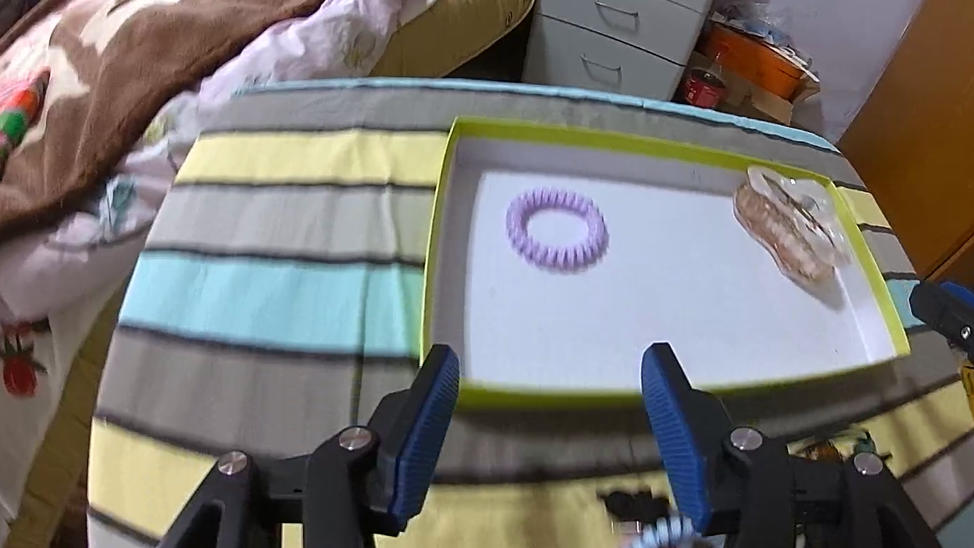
Q1. Would you mind estimating how wide the purple coil is?
A1. around 5.5 cm

Q2. How far is the striped cloth at pixel (269,321) from me, looking through this camera?
A2. around 17.4 cm

Q3. Estimate depth: the purple coil.
A3. around 22.9 cm

Q4. Distance, the striped cloth at pixel (269,321) to the purple coil at pixel (583,254)?
A4. around 16.4 cm

